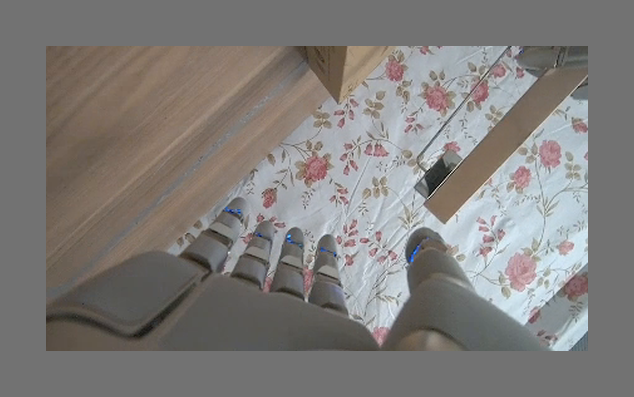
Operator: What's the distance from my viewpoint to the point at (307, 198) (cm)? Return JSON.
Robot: {"result_cm": 66}
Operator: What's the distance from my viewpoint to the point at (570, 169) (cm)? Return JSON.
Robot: {"result_cm": 74}
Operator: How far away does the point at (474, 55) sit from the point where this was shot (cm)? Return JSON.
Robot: {"result_cm": 74}
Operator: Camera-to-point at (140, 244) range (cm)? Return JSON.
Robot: {"result_cm": 43}
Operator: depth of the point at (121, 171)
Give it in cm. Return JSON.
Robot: {"result_cm": 25}
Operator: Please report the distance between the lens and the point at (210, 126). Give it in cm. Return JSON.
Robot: {"result_cm": 32}
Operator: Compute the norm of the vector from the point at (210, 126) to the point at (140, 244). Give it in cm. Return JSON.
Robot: {"result_cm": 24}
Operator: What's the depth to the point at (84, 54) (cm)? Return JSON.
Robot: {"result_cm": 15}
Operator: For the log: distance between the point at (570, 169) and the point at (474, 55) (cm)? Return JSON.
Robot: {"result_cm": 36}
